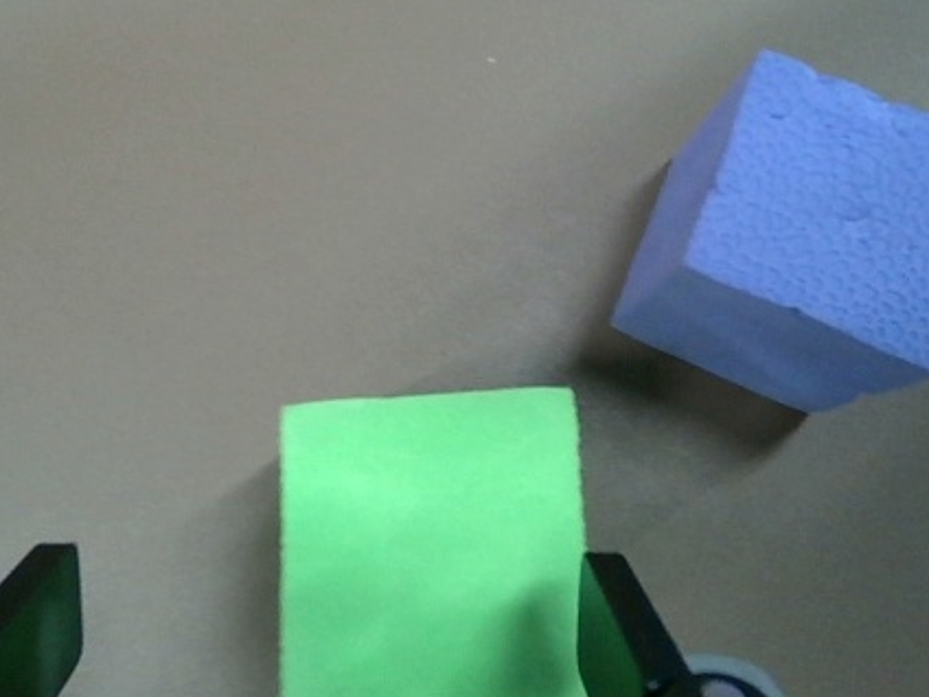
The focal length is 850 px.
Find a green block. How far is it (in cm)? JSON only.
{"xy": [432, 527], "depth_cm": 16.2}
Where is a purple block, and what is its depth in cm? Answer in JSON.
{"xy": [803, 261], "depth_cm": 17.9}
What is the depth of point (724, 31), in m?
0.263
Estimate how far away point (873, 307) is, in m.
0.175
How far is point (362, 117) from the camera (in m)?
0.254
